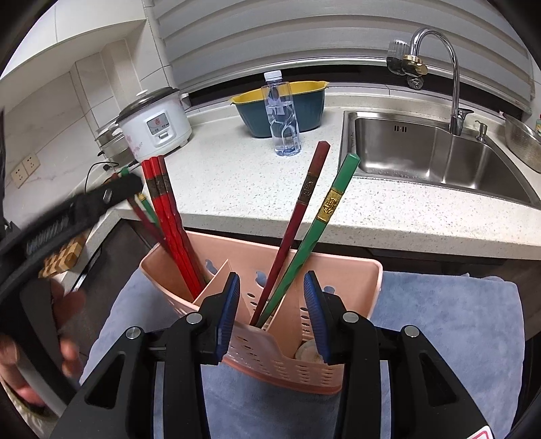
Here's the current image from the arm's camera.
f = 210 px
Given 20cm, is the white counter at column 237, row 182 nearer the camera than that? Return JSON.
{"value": false}
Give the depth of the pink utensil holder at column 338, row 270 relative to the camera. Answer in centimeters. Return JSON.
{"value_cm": 14.0}
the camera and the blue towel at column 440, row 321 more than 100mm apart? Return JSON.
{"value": true}
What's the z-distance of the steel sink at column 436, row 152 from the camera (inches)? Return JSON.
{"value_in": 20.2}
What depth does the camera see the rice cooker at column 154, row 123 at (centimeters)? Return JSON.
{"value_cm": 51.9}
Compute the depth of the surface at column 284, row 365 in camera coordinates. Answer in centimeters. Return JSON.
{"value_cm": 13.3}
